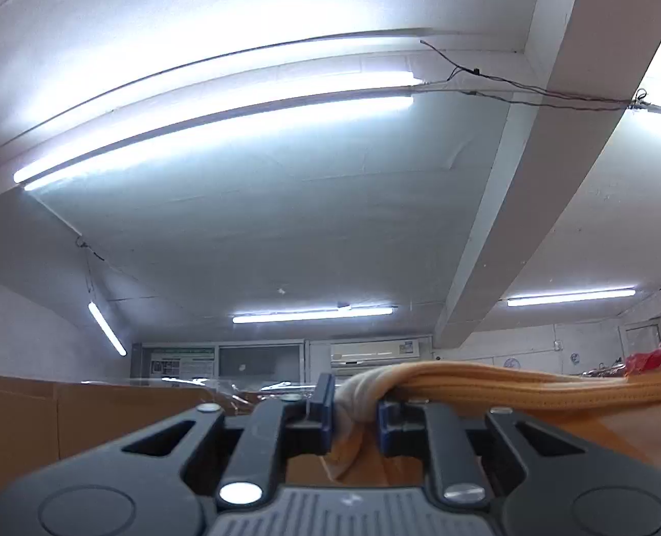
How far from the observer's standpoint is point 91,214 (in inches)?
53.66

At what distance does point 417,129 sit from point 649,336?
10.296 ft

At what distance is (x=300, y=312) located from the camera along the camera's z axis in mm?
2398

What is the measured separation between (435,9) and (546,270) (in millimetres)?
1713

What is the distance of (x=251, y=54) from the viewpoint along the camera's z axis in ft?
2.566

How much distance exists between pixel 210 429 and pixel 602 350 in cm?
351.7

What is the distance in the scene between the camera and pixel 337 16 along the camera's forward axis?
0.699 m

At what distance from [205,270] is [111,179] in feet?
2.582

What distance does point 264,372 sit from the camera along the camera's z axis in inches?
112.73

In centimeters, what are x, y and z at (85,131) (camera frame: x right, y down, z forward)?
(-69.3, -39.2, 86.3)

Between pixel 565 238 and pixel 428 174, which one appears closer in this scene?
pixel 428 174

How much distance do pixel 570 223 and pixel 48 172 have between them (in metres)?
2.022

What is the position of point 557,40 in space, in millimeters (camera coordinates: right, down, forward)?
(443, -470, 563)

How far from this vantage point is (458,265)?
186.2 centimetres

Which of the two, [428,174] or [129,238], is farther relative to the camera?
[129,238]

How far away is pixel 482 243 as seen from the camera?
1.387m

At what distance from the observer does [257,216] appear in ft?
4.815

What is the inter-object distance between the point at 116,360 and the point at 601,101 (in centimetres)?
359.5

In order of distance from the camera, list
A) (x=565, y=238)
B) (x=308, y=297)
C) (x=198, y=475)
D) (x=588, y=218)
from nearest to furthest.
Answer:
(x=198, y=475), (x=588, y=218), (x=565, y=238), (x=308, y=297)

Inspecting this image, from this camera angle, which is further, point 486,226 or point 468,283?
point 468,283

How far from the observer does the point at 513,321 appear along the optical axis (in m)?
2.656

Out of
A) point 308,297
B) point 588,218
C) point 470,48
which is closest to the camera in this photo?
point 470,48

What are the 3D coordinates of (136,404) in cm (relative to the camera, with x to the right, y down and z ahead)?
(-30.2, 20.4, 50.7)
